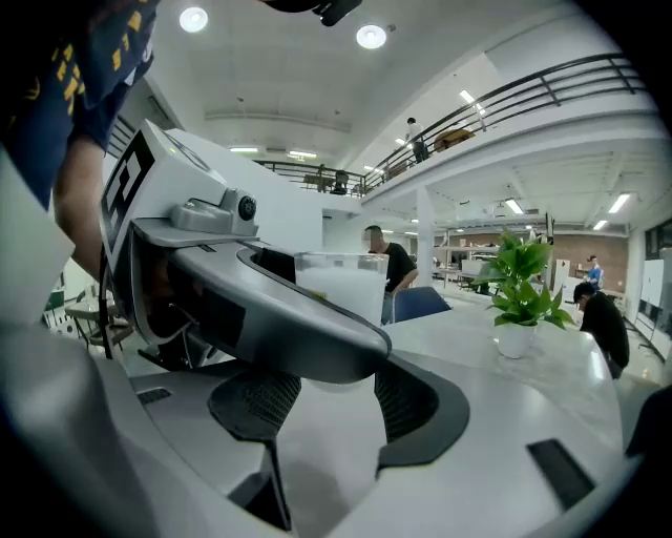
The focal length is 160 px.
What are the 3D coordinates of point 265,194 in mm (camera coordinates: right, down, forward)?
(-1251, -1324, 2539)

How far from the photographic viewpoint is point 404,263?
1479 millimetres

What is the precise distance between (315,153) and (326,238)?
462.8cm

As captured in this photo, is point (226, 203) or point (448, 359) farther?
point (448, 359)

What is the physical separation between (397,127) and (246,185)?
540.2cm

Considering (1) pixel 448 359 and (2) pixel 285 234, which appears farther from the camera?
(2) pixel 285 234

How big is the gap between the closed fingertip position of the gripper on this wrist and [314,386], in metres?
0.222

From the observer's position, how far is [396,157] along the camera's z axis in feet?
14.365

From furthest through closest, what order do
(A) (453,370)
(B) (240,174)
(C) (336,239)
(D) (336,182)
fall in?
(C) (336,239)
(D) (336,182)
(B) (240,174)
(A) (453,370)

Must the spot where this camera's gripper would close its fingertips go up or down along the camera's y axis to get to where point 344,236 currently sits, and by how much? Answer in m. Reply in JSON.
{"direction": "up", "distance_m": 1.282}

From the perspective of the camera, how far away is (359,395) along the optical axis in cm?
23.3

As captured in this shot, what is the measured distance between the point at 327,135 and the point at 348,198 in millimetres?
3380

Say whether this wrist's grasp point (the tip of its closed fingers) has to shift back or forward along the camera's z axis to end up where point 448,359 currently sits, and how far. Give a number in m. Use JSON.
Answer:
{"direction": "forward", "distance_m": 0.201}

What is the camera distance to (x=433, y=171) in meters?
2.395

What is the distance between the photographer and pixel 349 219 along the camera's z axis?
19.437 feet

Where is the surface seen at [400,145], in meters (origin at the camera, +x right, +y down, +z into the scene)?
(2.635, -5.020, 5.209)

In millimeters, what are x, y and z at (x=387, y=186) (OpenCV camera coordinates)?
(1297, -2049, 3564)

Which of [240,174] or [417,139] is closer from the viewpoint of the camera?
[240,174]

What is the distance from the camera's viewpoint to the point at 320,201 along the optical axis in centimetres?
307.2

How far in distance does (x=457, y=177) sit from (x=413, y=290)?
2722mm

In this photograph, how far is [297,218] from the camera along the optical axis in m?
2.879

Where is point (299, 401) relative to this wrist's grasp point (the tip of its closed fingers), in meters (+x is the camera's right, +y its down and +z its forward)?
(-0.053, 0.168, 0.110)

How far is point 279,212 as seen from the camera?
2.706 m

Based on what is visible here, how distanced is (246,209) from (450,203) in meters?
5.367

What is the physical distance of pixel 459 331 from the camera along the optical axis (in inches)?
17.20

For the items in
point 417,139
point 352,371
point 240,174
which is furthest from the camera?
point 417,139

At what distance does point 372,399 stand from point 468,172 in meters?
3.184
